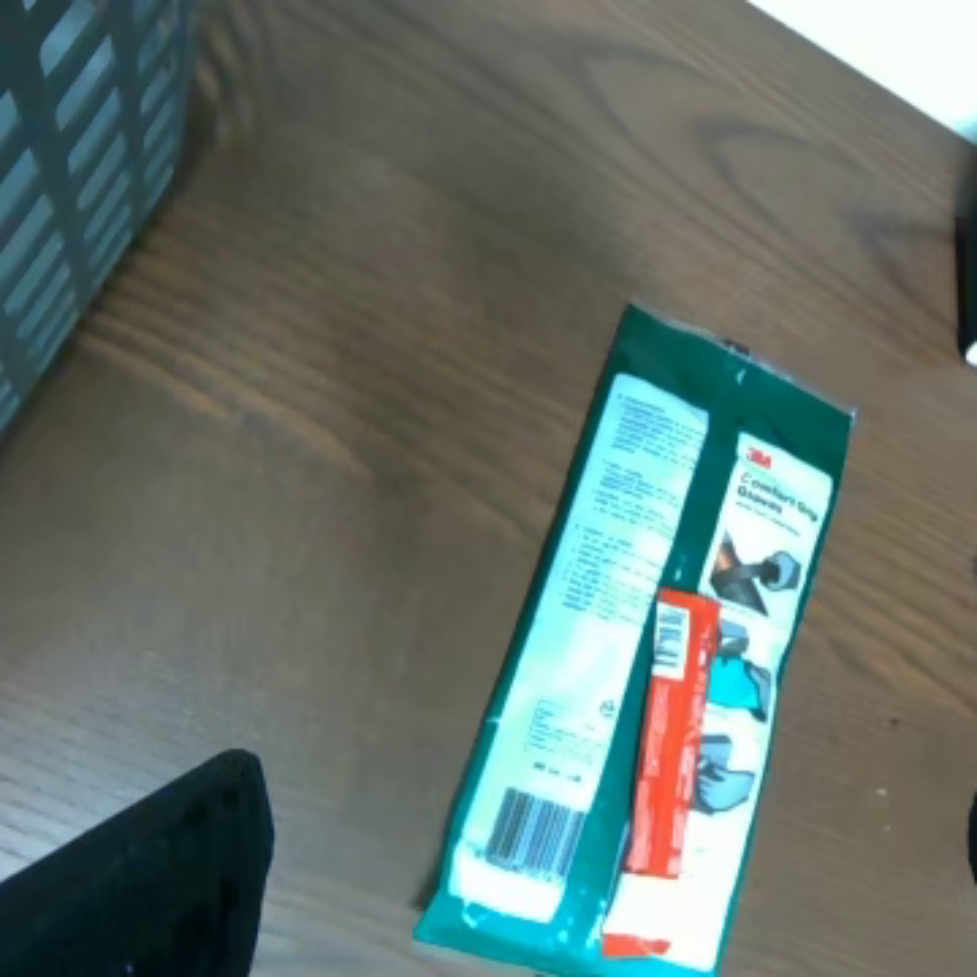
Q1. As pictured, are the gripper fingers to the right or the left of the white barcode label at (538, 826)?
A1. right

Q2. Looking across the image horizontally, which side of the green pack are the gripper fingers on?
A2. left

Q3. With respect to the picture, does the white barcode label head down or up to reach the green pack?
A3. up

